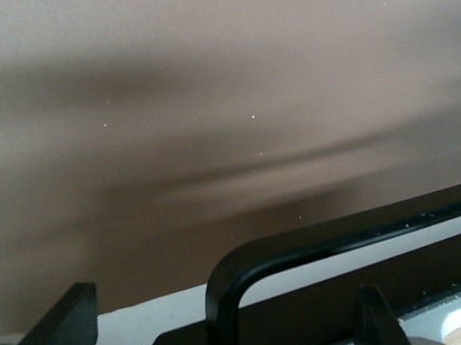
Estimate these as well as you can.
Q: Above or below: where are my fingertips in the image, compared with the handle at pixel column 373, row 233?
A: Below.
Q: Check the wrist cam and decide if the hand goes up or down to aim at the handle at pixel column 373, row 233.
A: Up.
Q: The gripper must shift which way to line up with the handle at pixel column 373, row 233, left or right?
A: Right.
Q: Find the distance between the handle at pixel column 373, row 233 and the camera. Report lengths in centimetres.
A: Around 16.5 centimeters.
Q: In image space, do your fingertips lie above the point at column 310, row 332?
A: Yes.
